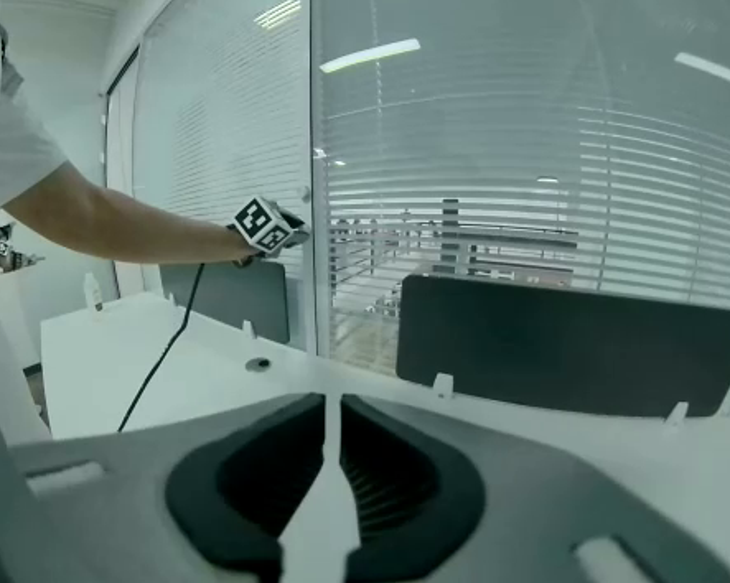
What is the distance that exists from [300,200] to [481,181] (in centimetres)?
39.5

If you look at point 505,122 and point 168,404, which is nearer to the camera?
point 505,122

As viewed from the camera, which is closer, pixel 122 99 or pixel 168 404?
pixel 168 404

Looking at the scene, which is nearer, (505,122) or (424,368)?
(505,122)

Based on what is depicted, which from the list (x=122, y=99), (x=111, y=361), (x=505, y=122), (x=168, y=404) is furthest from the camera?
(x=122, y=99)

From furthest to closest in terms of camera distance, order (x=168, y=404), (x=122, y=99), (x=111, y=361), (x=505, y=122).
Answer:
(x=122, y=99) > (x=111, y=361) > (x=168, y=404) > (x=505, y=122)

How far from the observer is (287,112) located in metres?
0.52

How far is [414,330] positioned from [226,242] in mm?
391

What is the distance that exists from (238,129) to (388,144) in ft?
1.57

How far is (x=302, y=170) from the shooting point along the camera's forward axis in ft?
1.77

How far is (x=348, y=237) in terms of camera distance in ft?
1.83

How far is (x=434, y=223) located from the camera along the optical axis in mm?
474

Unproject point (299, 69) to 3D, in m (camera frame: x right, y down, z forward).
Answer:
(-0.150, -0.557, 0.474)

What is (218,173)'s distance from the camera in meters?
0.66

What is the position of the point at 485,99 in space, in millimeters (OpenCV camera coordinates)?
(233, -345, 368)

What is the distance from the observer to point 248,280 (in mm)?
674

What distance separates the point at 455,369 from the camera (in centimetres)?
48.9

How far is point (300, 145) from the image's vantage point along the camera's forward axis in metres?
0.52

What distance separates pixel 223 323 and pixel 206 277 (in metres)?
0.17

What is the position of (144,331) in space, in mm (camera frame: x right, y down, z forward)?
(-753, 157, 664)

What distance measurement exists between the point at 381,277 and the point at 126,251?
1.533 ft

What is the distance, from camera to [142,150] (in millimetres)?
848

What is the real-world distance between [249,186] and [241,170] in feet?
0.21
